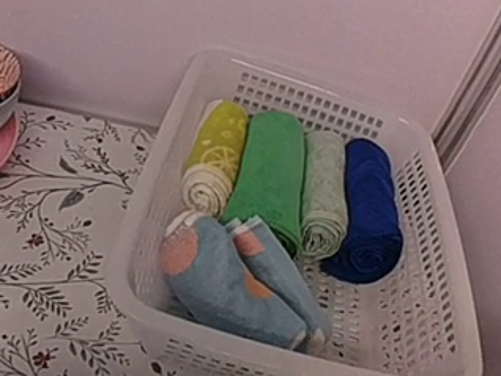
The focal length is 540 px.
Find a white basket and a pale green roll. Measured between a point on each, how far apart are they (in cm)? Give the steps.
White basket: at (404, 343), depth ≈ 40.2 cm
Pale green roll: at (323, 202), depth ≈ 47.2 cm
Difference in the image plane ≈ 12.6 cm
Depth difference = 47.2 - 40.2 = 7.0 cm
Total distance = √(difference in the image plane² + depth difference²) = √(12.6² + 7.0²) = 14.4 cm
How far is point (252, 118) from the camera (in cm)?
54.8
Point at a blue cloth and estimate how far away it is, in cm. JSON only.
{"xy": [369, 254], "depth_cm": 46.6}
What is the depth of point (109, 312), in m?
0.405
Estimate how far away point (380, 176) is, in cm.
51.5
